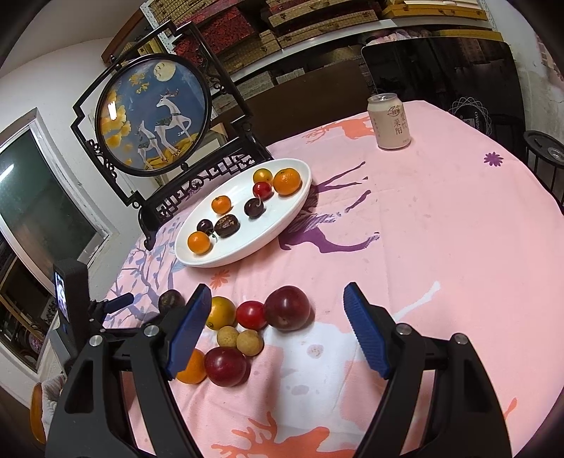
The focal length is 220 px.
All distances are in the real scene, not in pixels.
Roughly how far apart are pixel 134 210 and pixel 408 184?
155.0cm

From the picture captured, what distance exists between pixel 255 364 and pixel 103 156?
1.910 ft

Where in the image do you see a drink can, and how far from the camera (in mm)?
[388,122], 283 mm

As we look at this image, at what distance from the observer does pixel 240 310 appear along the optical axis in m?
0.194

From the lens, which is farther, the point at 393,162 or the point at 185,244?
the point at 185,244

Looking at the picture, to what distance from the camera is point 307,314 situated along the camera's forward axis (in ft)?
0.559

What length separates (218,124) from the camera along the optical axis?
3.703ft

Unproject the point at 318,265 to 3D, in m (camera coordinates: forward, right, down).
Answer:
(0.224, 0.041, 0.037)

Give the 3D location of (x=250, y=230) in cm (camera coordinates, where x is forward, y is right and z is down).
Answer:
(31.8, -4.2, 0.1)

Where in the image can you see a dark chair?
[440,70]

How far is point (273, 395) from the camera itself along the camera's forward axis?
0.141 metres

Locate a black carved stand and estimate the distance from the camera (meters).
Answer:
(151,113), 0.387 meters

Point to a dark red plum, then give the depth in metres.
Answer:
[287,308], 0.167 metres

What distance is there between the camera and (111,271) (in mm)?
1056

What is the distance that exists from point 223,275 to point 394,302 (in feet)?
0.694

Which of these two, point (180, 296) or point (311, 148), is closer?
point (180, 296)

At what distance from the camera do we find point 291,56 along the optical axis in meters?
0.881

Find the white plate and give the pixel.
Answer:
(282, 211)

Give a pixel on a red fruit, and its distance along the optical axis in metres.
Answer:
(251, 315), 0.188 metres

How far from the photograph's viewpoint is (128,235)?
119.5 centimetres

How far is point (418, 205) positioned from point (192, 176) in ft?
1.582

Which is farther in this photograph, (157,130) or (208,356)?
(157,130)

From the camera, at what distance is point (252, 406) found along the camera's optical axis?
0.451 feet
